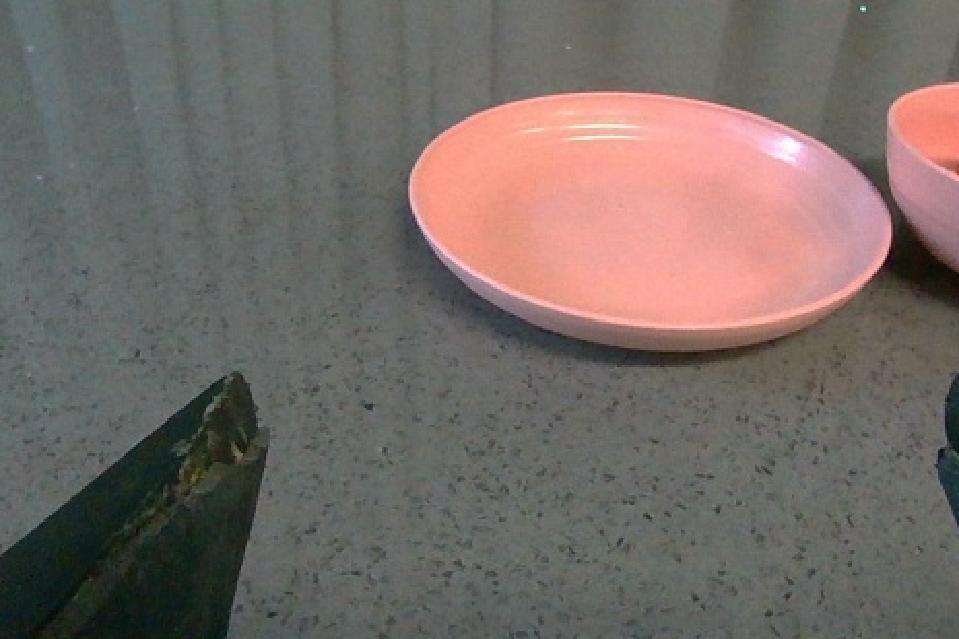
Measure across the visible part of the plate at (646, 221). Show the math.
True size: about 18.6 cm
Edges: (417, 221), (889, 221)
Apparent size = 889 - 417 = 472 px
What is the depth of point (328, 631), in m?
0.200
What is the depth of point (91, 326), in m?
0.302
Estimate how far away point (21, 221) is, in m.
0.366
